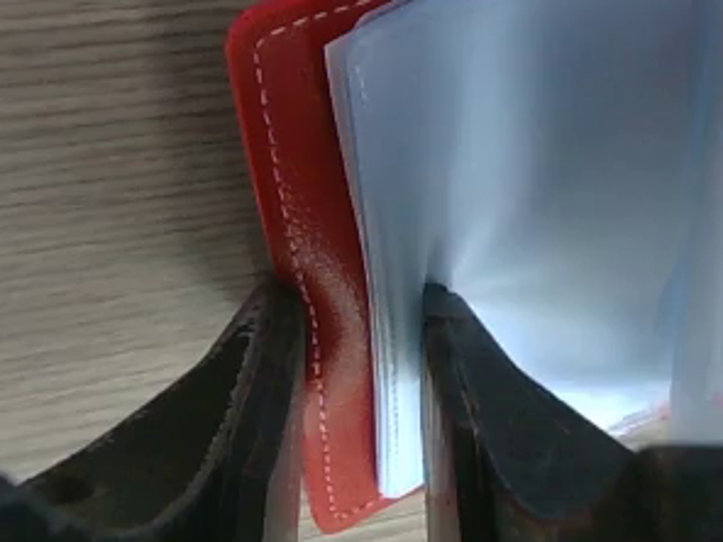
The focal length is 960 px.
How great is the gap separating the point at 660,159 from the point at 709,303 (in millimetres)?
31

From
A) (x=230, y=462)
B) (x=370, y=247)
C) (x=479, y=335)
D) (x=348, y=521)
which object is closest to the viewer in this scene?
(x=230, y=462)

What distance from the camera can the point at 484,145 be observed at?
0.137 metres

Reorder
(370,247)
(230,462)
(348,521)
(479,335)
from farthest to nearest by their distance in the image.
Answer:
1. (348,521)
2. (370,247)
3. (479,335)
4. (230,462)

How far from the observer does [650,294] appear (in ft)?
0.530

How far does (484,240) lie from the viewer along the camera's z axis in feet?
0.481

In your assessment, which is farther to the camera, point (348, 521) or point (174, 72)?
point (348, 521)

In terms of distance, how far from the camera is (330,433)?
0.163m

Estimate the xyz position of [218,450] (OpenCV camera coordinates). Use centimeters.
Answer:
(-1.2, 1.5, 8.4)

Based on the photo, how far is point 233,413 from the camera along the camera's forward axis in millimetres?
93

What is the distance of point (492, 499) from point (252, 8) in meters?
0.075

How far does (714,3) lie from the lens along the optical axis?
5.23 inches

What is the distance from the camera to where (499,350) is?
0.112 metres

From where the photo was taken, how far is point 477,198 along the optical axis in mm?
142

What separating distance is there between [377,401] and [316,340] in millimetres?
17

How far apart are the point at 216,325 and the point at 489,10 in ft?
0.210

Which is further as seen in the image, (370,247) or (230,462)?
(370,247)

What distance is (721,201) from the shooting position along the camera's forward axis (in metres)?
0.150

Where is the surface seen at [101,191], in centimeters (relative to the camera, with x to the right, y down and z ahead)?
(-3.6, -1.1, 13.3)

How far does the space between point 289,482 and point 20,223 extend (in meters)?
0.053

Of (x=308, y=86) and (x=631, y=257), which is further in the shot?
(x=631, y=257)

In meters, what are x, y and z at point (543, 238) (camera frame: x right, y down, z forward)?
(0.028, -0.005, 0.149)
